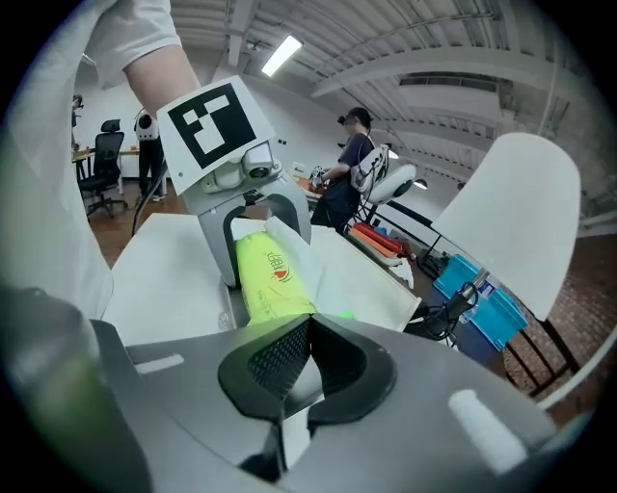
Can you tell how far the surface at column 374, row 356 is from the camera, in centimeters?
Close to 5 cm.
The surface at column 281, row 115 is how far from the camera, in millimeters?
Roughly 2831 mm.
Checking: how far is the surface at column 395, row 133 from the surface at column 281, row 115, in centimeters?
Around 311 cm.
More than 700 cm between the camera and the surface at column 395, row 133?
No.
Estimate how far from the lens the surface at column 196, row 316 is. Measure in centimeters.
The camera is 15 cm from the surface at column 196, row 316.
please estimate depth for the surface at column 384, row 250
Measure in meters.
0.48 m, roughly.
